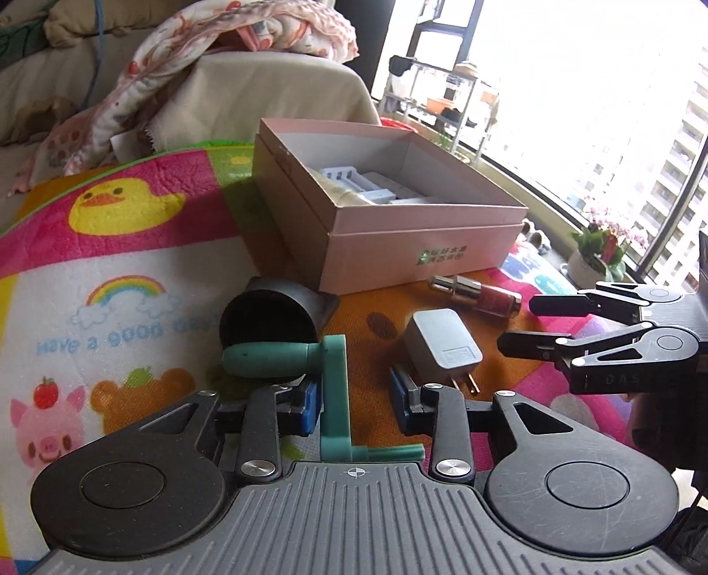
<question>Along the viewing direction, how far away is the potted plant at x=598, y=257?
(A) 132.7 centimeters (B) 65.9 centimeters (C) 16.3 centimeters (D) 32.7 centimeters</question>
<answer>(A)</answer>
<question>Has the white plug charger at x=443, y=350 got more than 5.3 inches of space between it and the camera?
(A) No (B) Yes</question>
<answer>(B)</answer>
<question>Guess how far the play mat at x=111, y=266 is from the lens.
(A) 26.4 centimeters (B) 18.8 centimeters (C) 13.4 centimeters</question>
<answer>(B)</answer>
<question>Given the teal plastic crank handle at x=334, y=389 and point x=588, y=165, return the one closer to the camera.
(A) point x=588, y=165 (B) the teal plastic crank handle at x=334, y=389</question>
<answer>(B)</answer>
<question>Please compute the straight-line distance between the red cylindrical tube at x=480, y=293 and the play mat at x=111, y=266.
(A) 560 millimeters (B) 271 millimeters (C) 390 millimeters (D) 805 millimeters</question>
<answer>(B)</answer>
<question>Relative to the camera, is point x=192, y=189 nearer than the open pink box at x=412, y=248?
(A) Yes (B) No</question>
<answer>(B)</answer>
